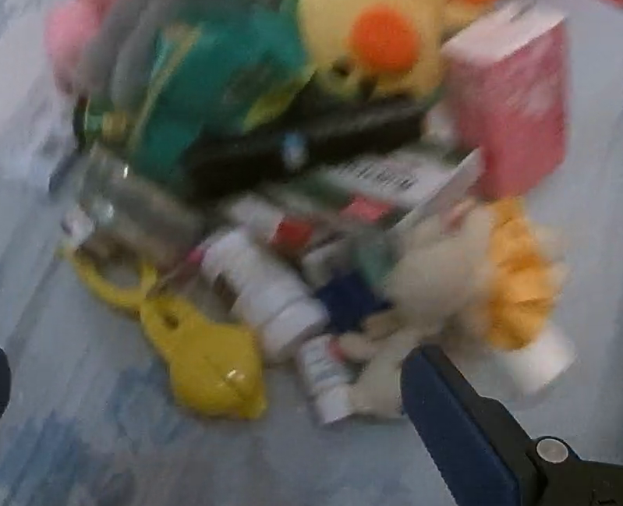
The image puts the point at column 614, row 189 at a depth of 32.7 cm.
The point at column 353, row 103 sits 26.6 cm from the camera.
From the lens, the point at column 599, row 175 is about 33.3 cm away.
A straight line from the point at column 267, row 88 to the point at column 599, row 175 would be 27.2 cm long.
